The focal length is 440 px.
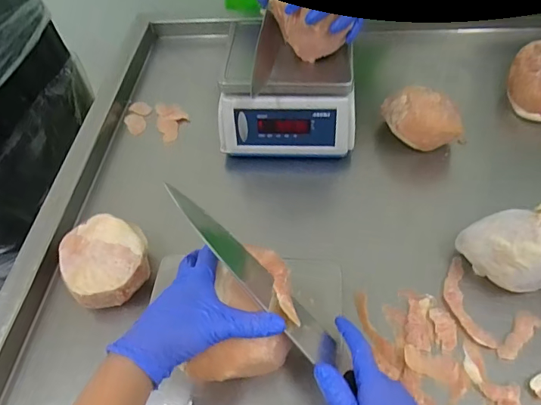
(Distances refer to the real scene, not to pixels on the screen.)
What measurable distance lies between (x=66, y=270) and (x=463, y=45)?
0.871 m

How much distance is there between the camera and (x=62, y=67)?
3.654 feet

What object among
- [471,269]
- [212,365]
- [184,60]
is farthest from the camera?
[184,60]

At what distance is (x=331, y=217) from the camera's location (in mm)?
821

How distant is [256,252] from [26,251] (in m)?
0.395

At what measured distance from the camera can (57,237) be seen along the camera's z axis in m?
0.677

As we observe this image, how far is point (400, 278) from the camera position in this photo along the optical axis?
2.105 feet

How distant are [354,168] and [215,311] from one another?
0.532 m

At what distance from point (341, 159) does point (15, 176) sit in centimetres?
74.2

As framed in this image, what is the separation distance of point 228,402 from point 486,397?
0.315 metres

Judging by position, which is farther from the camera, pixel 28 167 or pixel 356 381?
pixel 28 167

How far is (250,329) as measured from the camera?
37.7 cm

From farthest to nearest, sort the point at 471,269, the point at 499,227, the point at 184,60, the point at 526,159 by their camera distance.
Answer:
the point at 184,60, the point at 526,159, the point at 471,269, the point at 499,227

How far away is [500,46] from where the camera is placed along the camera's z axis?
36.54 inches

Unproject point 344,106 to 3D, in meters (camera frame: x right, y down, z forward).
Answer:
(0.118, -0.154, 0.706)

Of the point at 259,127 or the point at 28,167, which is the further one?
the point at 28,167

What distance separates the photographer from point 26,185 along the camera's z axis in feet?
3.449

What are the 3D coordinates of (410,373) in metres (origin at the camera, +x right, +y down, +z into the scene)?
(0.175, 0.215, 0.554)

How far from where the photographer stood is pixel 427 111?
717mm

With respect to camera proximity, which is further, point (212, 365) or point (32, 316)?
point (32, 316)

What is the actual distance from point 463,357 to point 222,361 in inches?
13.57

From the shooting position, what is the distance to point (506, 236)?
56.3cm

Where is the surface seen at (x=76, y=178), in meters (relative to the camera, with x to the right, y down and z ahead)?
(-0.324, -0.040, 0.740)
